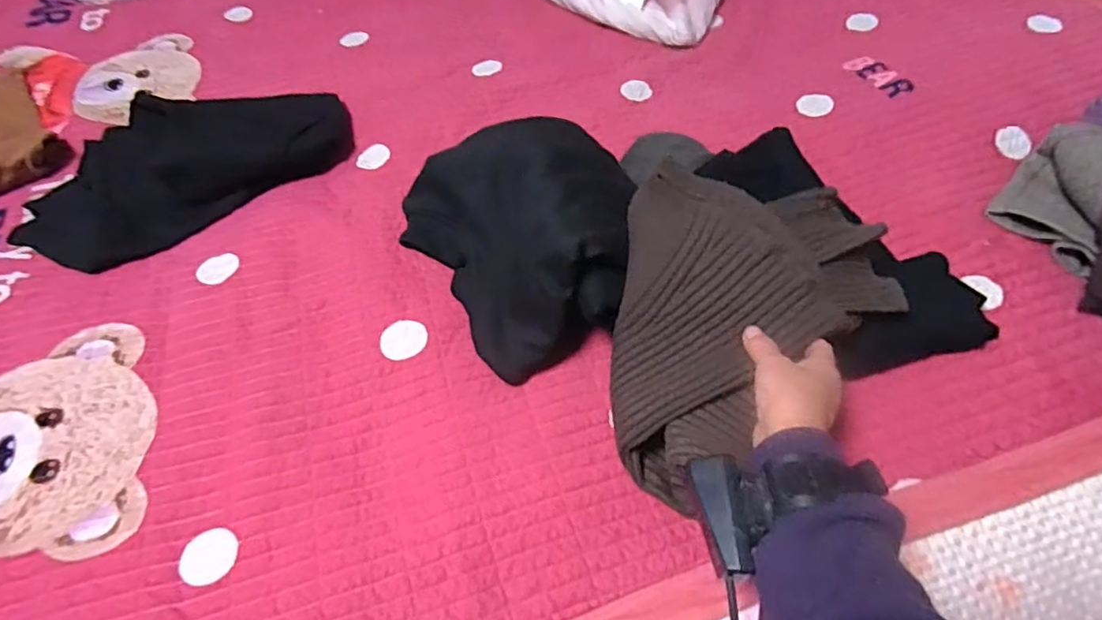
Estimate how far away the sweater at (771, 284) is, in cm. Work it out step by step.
Edge pixels: (689, 169), (689, 518)
Actual size ≈ 29.5 cm
Size in the image = 518 - 169 = 349 px
Focal length ≈ 610 px
Distance = focal length * actual size / size in the image = 610 * 29.5 / 349 = 51.6 cm
